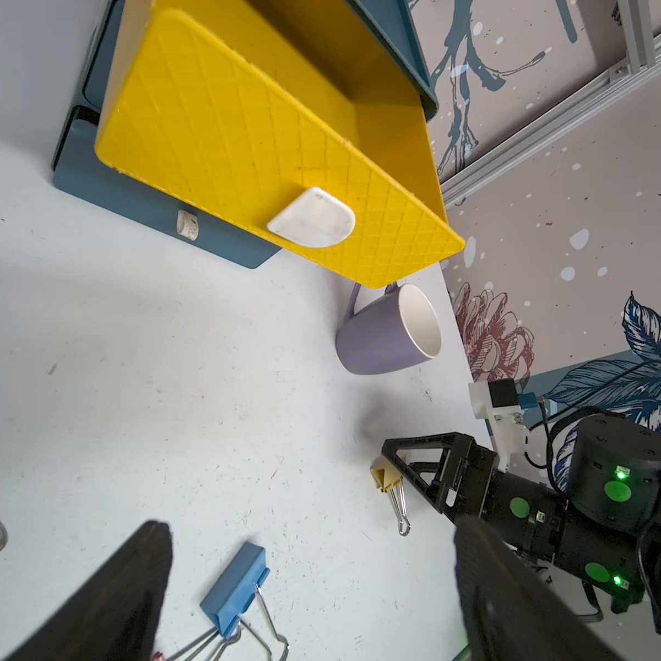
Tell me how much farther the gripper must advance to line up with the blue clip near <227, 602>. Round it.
about 8 cm
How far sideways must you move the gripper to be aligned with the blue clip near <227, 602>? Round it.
6 cm left
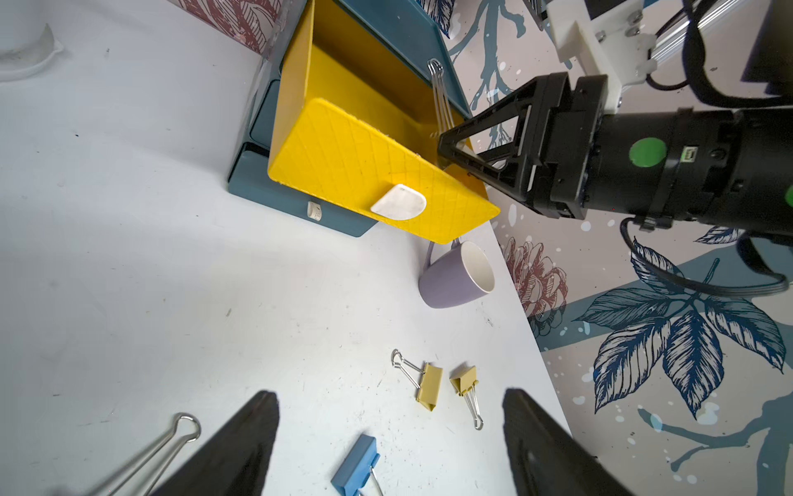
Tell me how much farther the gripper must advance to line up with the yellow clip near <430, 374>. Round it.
about 21 cm
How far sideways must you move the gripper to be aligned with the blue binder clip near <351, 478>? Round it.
4 cm left
